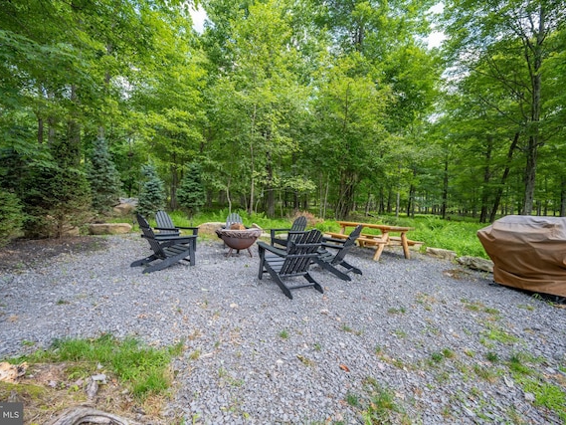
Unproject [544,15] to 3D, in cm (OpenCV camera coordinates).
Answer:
(721, -545, 709)

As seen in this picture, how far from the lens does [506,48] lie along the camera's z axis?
7682 mm

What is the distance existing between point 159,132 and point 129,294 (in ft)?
35.8

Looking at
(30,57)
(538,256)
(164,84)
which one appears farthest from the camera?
(164,84)

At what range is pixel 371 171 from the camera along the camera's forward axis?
1114cm

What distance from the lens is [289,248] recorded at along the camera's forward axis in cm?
355

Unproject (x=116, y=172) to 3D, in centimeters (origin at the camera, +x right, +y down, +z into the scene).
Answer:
(-632, -151, 898)

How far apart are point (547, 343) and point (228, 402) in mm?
3203

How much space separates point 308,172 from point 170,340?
395 inches

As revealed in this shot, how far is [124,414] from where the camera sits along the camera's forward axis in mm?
1366

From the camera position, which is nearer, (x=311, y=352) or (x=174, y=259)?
(x=311, y=352)

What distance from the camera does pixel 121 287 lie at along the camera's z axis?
3.24 metres

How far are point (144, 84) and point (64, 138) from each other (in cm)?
564

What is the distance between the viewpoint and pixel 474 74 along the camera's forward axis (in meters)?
8.33

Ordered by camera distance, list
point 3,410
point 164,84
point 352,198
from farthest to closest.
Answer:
point 352,198
point 164,84
point 3,410

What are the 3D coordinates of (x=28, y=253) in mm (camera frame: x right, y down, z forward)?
(-4675, 746, 4264)

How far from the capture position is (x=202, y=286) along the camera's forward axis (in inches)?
138

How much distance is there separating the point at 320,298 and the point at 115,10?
5.63 meters

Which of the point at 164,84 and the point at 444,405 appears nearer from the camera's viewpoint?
the point at 444,405

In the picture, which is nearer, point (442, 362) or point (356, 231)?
point (442, 362)

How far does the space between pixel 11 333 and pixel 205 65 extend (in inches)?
531

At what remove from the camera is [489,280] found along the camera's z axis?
4594 mm

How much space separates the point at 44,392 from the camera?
1.34 metres
